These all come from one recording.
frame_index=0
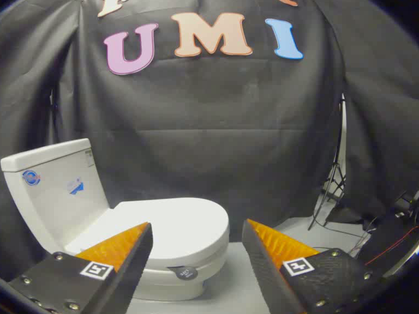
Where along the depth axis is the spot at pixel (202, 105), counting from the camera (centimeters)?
74.0 cm
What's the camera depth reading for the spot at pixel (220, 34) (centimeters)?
64.2 cm
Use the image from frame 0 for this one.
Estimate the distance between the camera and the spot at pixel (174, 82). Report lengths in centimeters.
71.8 cm
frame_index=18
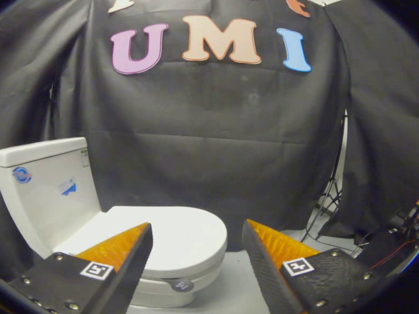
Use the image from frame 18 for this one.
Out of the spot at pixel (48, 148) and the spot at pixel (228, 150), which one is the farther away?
The spot at pixel (228, 150)
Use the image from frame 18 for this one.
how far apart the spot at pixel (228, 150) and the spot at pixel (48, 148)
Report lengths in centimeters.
65.9 cm
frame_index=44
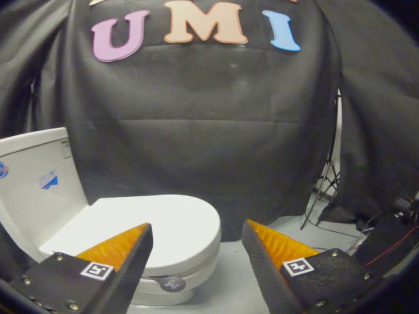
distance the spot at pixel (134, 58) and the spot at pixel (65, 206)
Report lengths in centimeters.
70.8 cm
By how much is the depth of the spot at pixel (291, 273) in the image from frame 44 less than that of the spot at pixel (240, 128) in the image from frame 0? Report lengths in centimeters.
68.8 cm
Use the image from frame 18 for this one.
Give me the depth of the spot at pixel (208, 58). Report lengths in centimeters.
67.7 cm
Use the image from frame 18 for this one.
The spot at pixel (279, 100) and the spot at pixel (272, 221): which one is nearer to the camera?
The spot at pixel (279, 100)
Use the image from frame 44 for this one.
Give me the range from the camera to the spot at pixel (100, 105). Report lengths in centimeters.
65.1 cm
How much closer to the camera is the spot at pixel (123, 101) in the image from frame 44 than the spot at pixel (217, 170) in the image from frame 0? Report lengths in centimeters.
15.1 cm
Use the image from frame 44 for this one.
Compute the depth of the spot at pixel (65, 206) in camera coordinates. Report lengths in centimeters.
39.3 cm
